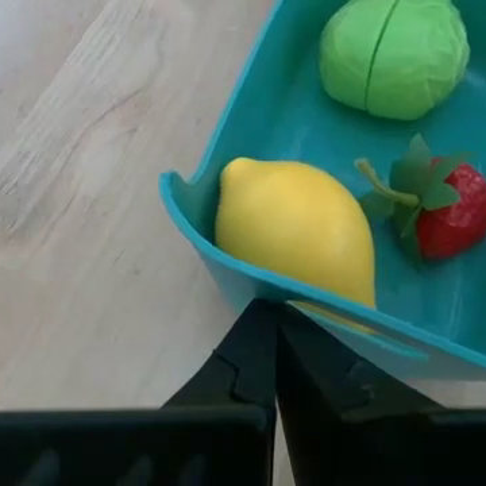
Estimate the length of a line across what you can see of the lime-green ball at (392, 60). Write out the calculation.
Physical size ≈ 5.3 cm
Opposite edges: (319, 60), (469, 60)
Size in the image = 469 − 319 = 150 px
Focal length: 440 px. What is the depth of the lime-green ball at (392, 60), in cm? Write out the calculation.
Depth = focal length × physical size / size in the image = 440 × 5.3 / 150 = 15.5 cm
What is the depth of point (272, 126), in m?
0.166
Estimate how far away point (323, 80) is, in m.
0.168
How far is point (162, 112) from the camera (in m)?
0.185
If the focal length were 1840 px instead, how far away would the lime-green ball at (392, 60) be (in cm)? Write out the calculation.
Depth = focal length × physical size / size in the image = 1840 × 5.3 / 150 = 65.0 cm
